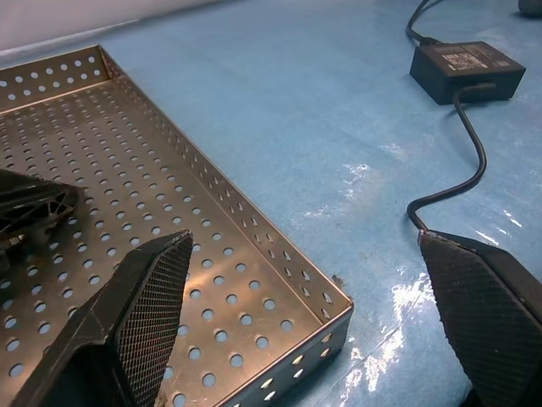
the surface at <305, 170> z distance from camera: 11.9 in
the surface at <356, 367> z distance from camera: 7.3 in
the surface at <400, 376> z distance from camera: 7.1 in
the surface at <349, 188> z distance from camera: 11.1 in
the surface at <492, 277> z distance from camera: 2.7 in
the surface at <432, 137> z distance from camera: 12.6 in
